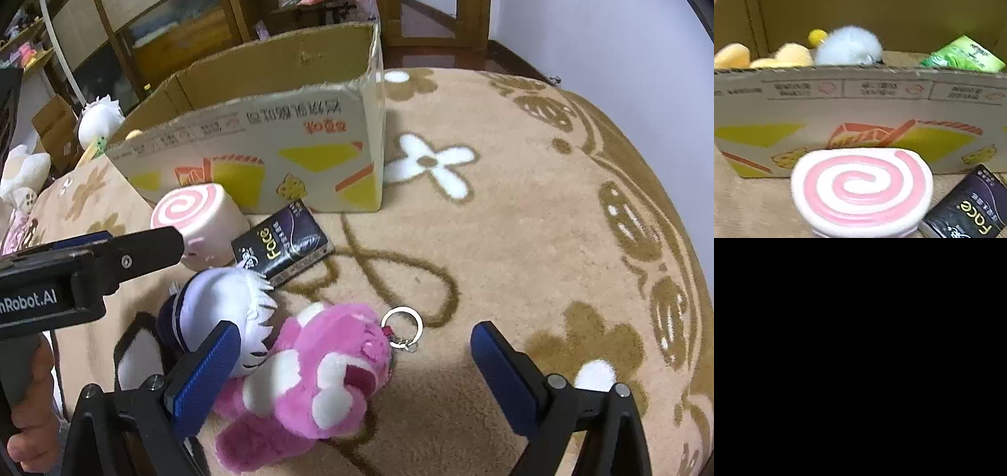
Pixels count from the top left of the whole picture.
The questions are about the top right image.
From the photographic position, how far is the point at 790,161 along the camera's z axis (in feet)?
0.58

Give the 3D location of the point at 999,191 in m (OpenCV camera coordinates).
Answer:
(0.096, 0.048, 0.173)

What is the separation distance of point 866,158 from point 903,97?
4.4cm

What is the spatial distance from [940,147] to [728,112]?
12.5 centimetres

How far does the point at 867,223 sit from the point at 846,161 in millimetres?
37

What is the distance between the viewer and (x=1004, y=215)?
0.540ft

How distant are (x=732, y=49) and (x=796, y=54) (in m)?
0.04

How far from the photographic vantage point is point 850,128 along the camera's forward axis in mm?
151

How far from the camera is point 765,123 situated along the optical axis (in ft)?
0.47

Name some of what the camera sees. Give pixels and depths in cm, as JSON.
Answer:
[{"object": "open cardboard box", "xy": [888, 101], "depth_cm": 13.3}, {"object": "green pack", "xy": [965, 55], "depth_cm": 23.8}, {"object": "black tissue pack", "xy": [969, 213], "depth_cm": 16.5}, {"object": "pink swirl roll cushion", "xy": [862, 196], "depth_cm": 14.1}]

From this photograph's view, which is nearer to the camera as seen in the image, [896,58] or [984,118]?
[984,118]

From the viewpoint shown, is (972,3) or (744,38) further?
(972,3)

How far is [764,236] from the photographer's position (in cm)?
17.1

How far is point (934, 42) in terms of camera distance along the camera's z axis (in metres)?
0.27

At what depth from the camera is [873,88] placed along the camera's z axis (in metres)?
0.12

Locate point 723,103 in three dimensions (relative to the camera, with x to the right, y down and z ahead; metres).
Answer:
(-0.067, -0.010, 0.126)

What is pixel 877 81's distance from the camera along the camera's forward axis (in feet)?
0.40

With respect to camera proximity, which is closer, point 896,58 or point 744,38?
point 744,38
